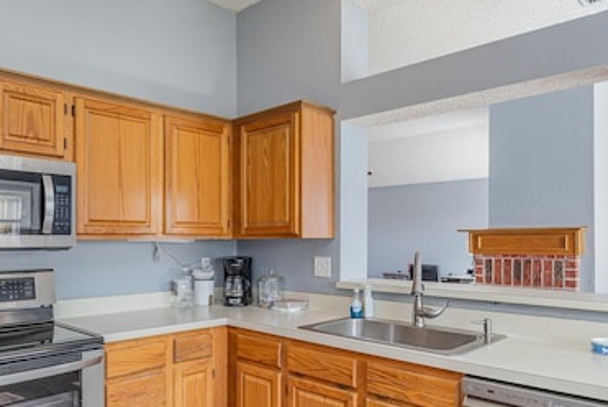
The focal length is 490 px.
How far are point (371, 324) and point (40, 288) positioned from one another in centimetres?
178

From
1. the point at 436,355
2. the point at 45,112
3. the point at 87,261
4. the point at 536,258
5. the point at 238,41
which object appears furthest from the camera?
the point at 536,258

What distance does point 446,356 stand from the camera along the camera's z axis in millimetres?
1861

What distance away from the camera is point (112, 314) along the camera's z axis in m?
2.79

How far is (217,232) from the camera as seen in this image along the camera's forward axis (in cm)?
311

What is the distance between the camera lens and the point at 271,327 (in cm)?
250

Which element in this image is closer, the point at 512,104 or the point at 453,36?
the point at 453,36

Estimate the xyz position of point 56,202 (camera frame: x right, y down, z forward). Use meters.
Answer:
(-1.20, 0.00, 2.29)

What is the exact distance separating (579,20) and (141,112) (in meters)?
2.13

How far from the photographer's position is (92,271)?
2765 millimetres

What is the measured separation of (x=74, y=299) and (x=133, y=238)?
50 cm

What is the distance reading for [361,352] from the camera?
7.00ft

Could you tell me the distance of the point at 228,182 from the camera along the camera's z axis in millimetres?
3201

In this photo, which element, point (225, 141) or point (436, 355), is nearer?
point (436, 355)

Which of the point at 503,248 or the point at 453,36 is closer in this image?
the point at 453,36

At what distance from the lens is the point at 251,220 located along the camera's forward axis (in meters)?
3.09

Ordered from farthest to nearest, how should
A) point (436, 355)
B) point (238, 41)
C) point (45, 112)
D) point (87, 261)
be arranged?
point (238, 41) → point (87, 261) → point (45, 112) → point (436, 355)

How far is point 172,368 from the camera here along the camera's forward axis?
96.4 inches

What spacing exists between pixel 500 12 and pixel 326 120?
1.66m

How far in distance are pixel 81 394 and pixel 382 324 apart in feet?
5.13

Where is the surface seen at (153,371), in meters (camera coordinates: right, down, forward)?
(-0.77, 0.85, 2.36)

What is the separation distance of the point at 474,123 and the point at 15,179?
6677mm

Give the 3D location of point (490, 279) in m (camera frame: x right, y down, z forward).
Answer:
(1.96, 0.83, 5.35)
